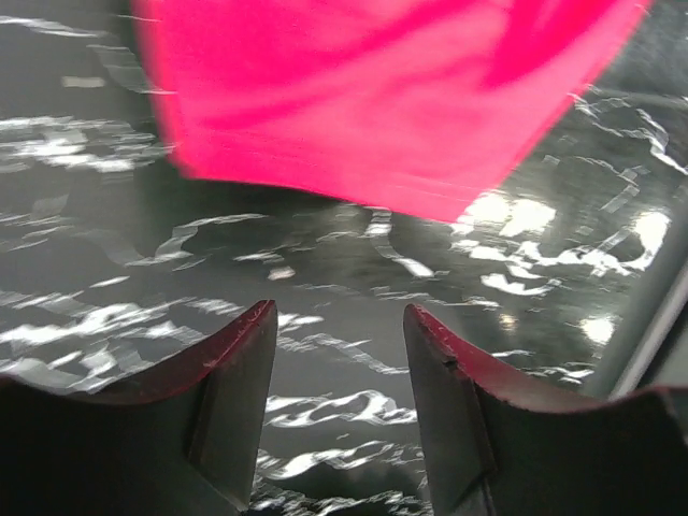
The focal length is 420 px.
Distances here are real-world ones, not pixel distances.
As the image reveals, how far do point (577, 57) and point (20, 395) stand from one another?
21.4 cm

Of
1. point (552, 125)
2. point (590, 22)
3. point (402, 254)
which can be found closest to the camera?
point (590, 22)

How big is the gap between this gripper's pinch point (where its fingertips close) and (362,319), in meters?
0.096

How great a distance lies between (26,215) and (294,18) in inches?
6.59

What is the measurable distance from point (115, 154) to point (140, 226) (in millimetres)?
37

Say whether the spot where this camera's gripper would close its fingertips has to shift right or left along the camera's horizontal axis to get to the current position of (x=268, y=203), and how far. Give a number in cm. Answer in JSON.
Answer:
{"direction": "left", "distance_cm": 3.7}

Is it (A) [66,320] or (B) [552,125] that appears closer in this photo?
(B) [552,125]

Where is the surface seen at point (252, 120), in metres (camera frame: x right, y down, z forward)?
(-0.042, -0.063, 0.186)

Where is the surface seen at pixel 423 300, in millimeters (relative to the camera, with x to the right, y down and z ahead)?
(44, 22, 237)

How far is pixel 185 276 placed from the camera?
9.03 inches

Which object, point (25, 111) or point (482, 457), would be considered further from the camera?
point (25, 111)

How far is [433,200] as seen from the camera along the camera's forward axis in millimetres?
205

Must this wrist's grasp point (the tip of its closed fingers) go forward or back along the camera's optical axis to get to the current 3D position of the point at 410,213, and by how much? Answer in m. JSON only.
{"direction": "forward", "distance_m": 0.059}

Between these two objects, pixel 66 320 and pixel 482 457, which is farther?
pixel 66 320

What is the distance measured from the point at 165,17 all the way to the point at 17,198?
0.121 meters

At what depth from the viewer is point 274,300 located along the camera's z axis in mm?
234

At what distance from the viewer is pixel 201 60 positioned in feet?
0.575

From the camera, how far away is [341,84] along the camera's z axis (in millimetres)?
180

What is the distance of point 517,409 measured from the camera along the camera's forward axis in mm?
61

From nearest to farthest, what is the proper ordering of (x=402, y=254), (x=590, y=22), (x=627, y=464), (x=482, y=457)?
1. (x=627, y=464)
2. (x=482, y=457)
3. (x=590, y=22)
4. (x=402, y=254)

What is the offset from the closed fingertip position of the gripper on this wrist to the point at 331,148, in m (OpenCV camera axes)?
(-0.005, -0.071, 0.043)

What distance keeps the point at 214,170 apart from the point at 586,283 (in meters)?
0.208

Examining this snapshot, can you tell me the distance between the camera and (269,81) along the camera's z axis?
179 millimetres

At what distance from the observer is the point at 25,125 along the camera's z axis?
0.631 ft

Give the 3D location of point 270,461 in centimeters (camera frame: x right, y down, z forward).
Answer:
(-5.4, 14.4, 30.0)

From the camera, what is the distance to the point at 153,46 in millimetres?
177

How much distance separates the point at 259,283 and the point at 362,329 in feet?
0.215
